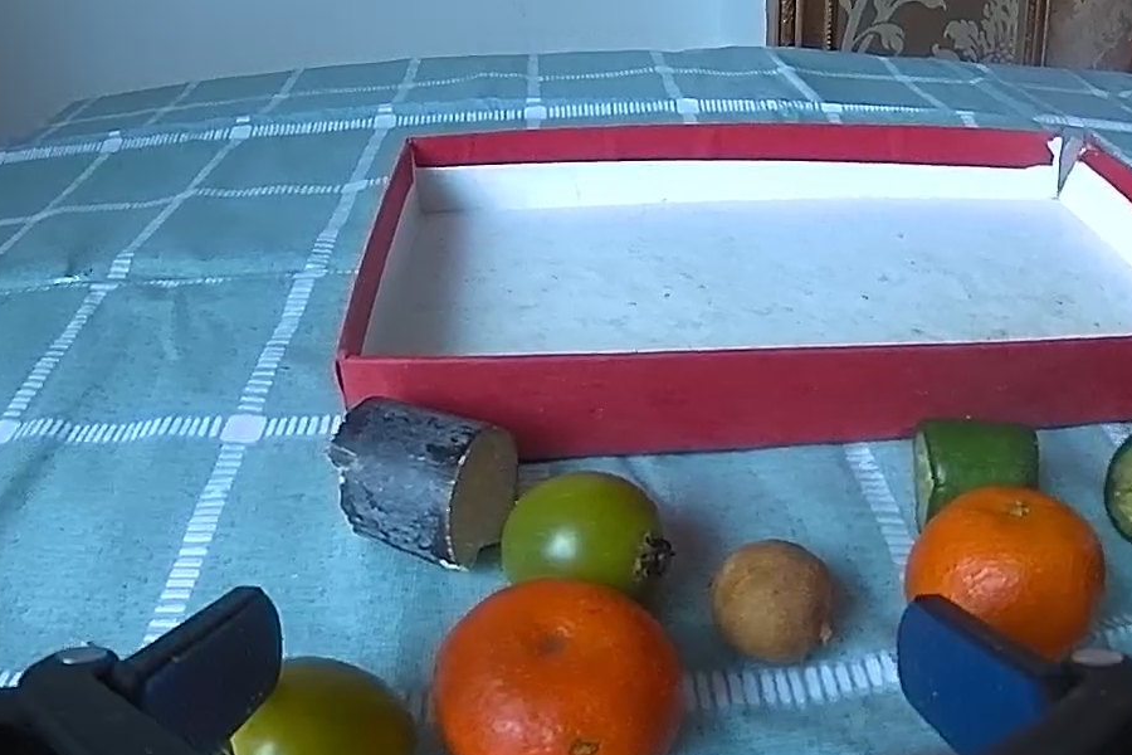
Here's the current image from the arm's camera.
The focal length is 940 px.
Input: What's the grasp width for the brown fruit at (775, 595)? [mm]
Output: 25 mm
Input: What's nearer the camera in this picture, the orange at (557, 680) or the brown fruit at (775, 595)?
Output: the orange
